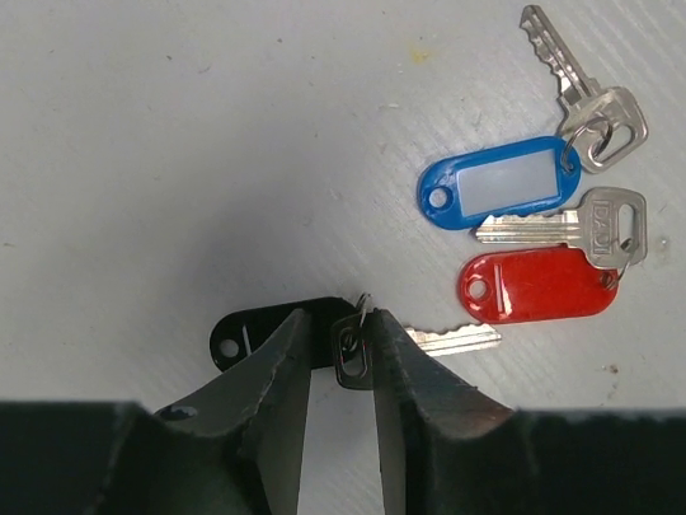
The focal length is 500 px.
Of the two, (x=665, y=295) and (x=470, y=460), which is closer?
(x=470, y=460)

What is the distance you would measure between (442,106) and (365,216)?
0.040m

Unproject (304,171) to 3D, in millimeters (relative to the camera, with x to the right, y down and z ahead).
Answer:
(-12, -26, 151)

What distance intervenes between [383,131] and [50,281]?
0.374 feet

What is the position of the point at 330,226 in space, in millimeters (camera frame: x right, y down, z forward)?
(-4, -9, 153)

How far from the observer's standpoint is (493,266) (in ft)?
0.496

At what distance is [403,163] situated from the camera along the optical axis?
150 millimetres

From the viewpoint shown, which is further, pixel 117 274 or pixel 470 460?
pixel 117 274

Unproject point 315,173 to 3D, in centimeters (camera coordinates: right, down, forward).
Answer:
(-0.8, -2.5, 15.1)

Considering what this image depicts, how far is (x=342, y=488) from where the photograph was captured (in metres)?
0.163

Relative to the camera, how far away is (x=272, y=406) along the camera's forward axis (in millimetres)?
77

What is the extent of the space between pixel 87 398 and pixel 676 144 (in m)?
0.201

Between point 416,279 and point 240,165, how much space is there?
0.209ft

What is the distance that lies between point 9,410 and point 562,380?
0.157m

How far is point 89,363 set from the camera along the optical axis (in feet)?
0.521

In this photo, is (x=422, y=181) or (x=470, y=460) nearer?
(x=470, y=460)

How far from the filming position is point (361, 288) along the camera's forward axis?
0.155 metres

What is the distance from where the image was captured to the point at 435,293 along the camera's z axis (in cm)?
15.5

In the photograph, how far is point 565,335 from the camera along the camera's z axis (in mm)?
156

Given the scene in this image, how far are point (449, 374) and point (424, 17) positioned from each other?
0.106 meters

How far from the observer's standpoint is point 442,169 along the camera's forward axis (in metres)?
0.147
